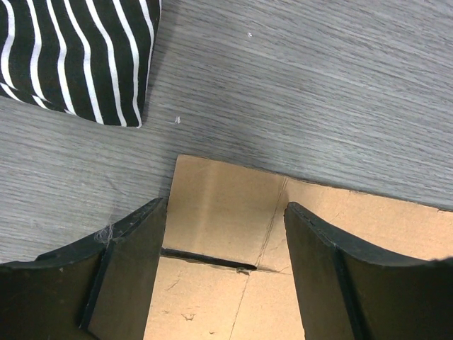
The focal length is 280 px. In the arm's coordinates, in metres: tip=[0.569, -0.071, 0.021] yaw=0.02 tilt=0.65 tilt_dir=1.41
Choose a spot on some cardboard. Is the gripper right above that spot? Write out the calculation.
Cardboard: pixel (227, 207)
Spot straight below the gripper: (222, 200)
Gap right in the image ≈ 0.003 m
Gap up in the image ≈ -0.003 m
Image right, in the arm's axes = (cos(yaw), sin(yaw)) = (cos(0.02), sin(0.02)) = (1.000, 0.020)
Image up, in the arm's axes = (-sin(yaw), cos(yaw)) = (-0.020, 1.000)
Move = gap right × image right + gap up × image up = 0.003 × (1.000, 0.020) + (-0.003) × (-0.020, 1.000) = (0.003, -0.003) m
Target = tip + move = (0.569, -0.071) + (0.003, -0.003) = (0.572, -0.074) m
Length of the move = √(0.003² + (-0.003)²) = 0.004 m
Lined up (within 0.02 m)? 0.004 < 0.02, so yes
